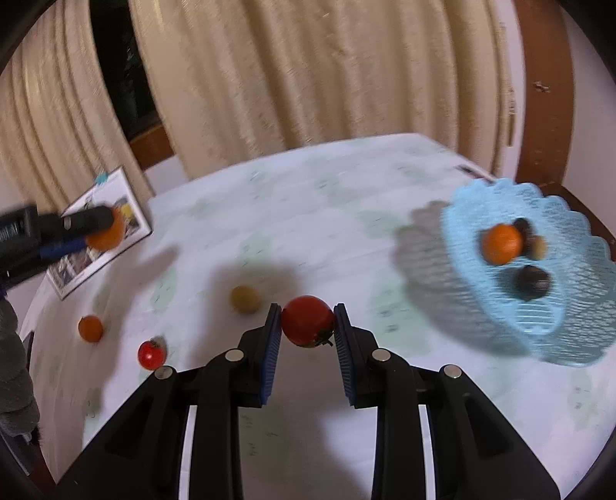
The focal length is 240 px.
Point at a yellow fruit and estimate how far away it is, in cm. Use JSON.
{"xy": [245, 298], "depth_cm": 19.6}
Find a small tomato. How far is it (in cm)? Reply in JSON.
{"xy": [151, 354], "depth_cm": 16.4}
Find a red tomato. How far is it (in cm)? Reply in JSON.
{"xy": [307, 321], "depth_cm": 10.8}
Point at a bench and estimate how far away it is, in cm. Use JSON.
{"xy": [308, 215], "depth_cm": 29.5}
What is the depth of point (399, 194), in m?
0.293
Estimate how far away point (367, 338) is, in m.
0.087
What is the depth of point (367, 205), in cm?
28.6
